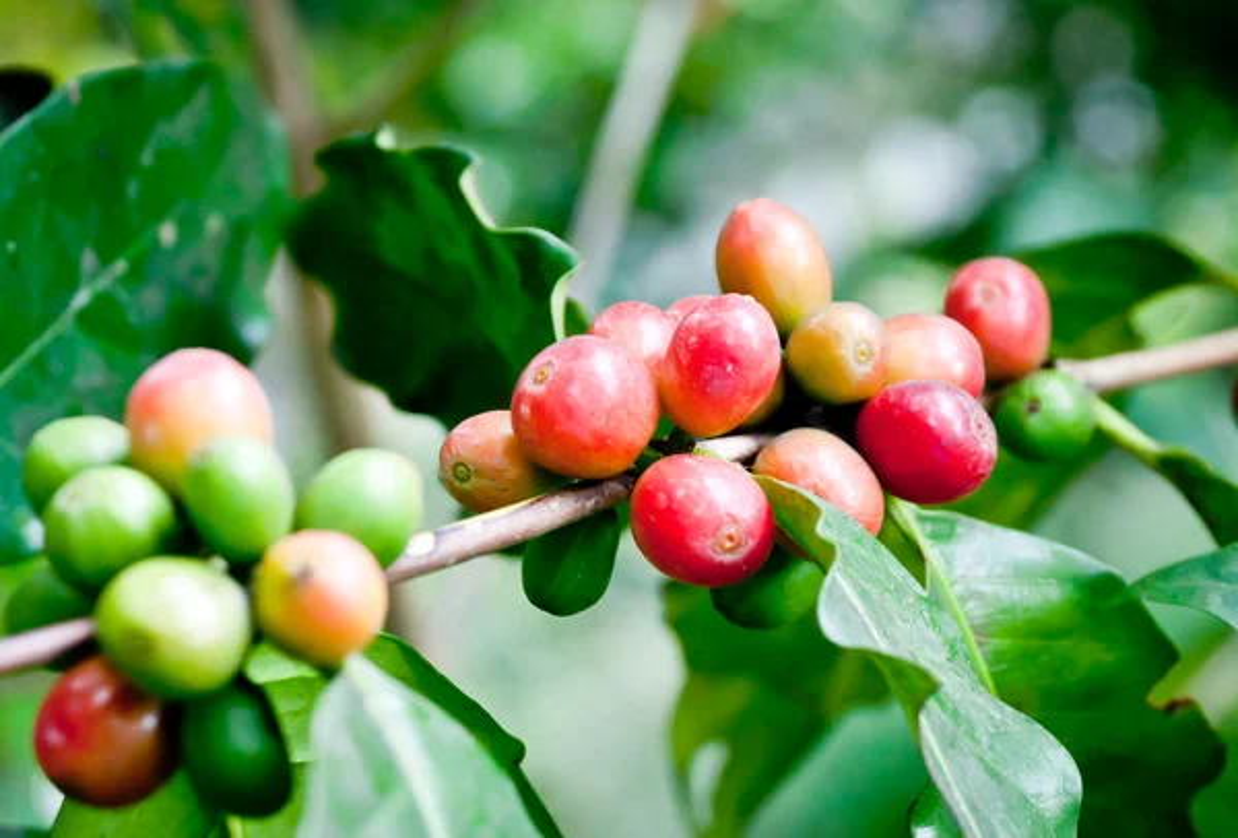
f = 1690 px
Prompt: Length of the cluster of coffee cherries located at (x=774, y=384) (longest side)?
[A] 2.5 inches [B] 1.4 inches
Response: A

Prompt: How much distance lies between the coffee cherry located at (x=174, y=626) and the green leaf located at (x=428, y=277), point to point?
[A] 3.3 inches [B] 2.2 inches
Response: A

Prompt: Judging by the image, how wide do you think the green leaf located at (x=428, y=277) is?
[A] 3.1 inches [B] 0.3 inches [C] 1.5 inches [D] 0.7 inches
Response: C

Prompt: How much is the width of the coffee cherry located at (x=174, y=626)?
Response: 0.5 inches.

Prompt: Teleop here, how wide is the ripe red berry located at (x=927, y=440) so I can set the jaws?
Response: 0.6 inches.

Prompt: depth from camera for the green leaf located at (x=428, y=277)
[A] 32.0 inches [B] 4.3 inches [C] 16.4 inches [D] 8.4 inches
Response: D

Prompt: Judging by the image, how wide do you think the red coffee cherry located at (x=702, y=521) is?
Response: 0.6 inches.

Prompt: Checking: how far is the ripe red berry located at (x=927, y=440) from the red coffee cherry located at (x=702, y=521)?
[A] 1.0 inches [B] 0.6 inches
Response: A

